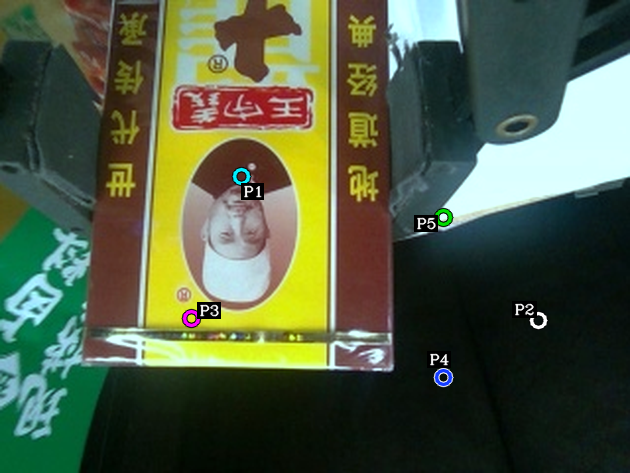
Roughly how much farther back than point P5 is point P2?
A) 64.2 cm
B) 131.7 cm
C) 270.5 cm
A)

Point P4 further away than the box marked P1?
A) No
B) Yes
B)

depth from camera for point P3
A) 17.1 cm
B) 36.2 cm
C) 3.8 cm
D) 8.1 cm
D)

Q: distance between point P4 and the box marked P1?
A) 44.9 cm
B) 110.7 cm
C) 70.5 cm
B)

